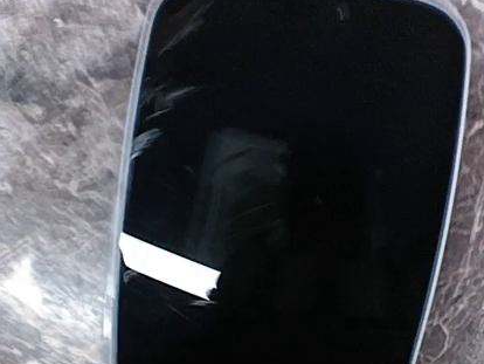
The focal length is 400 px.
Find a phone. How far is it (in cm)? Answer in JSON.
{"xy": [294, 139], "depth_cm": 9.2}
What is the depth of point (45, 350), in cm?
10.4
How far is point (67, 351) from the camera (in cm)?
10.4
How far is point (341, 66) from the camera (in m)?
0.089
